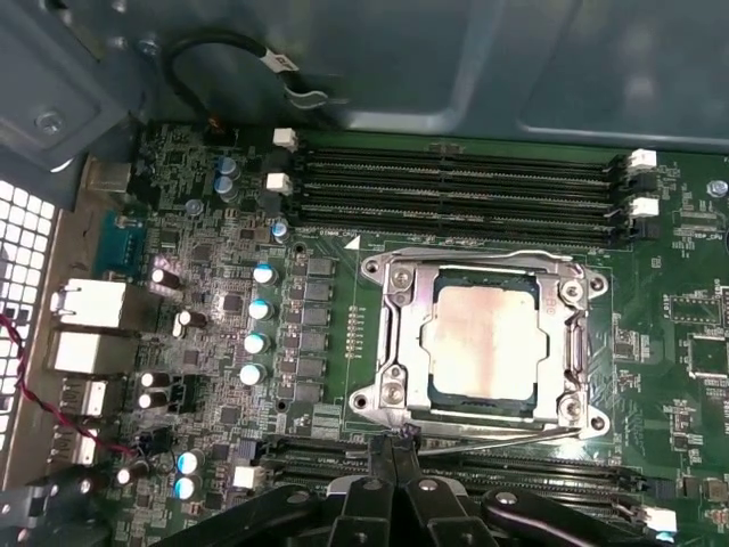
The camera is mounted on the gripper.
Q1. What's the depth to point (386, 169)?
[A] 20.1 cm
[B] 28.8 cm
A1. A

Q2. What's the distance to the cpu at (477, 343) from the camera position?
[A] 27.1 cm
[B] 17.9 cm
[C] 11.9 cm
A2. B

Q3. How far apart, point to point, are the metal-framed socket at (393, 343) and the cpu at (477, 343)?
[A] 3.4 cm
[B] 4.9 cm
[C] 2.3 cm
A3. A

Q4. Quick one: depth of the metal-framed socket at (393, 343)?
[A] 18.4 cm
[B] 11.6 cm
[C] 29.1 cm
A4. A

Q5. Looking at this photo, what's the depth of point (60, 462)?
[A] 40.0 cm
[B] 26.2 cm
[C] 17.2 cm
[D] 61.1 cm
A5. C

